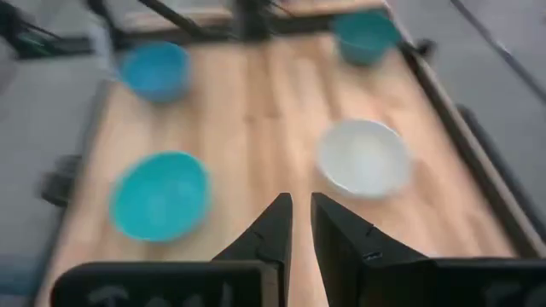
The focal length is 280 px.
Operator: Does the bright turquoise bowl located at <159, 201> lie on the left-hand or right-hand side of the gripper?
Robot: left
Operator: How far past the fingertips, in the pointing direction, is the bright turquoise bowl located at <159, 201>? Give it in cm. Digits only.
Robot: 31.4
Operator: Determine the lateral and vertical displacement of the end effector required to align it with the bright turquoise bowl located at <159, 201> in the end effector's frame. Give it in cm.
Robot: 20.3 to the left, then 18.2 down
